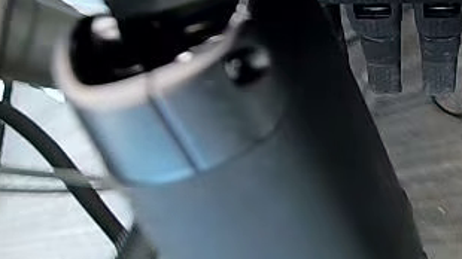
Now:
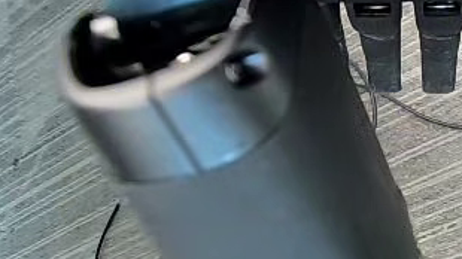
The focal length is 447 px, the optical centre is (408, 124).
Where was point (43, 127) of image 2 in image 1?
hidden
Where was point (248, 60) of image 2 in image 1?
on the gripper
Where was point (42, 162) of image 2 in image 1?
hidden
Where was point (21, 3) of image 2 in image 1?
out of view
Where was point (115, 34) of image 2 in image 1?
on the gripper
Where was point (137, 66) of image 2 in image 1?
on the gripper
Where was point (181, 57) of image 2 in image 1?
on the gripper
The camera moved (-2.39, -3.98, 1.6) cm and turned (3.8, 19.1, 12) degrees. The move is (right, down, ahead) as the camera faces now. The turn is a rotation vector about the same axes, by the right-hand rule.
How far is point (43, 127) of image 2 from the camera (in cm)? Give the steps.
In image 1: hidden, so can't triangulate
Estimated depth ≈ 93.0 cm
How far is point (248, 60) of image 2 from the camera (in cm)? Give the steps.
In image 1: it moves with the camera, so can't triangulate
Estimated depth ≈ 4.5 cm
